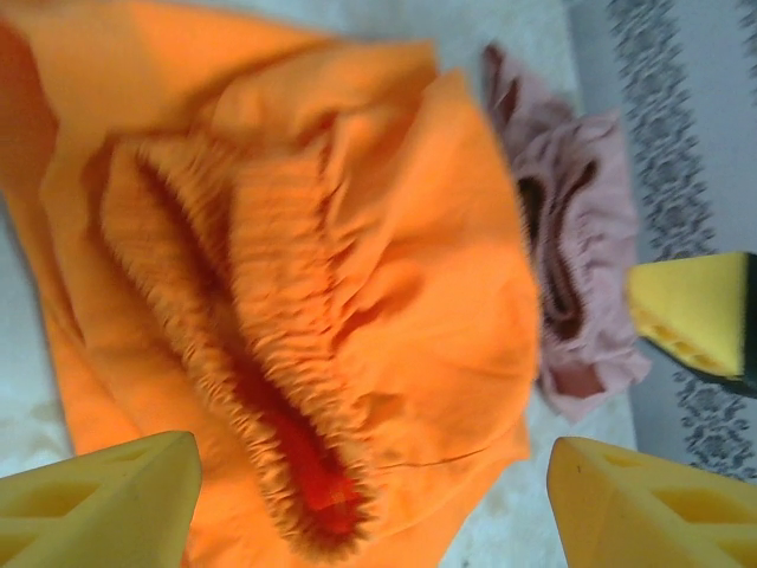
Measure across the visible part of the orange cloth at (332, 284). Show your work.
True span ≈ 21.6 cm
Opposite edges: (38, 284), (534, 284)
Span in pixels = 534 − 38 = 496 px
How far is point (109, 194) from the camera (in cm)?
15.3
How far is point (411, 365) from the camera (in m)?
0.214
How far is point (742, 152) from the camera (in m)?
0.550
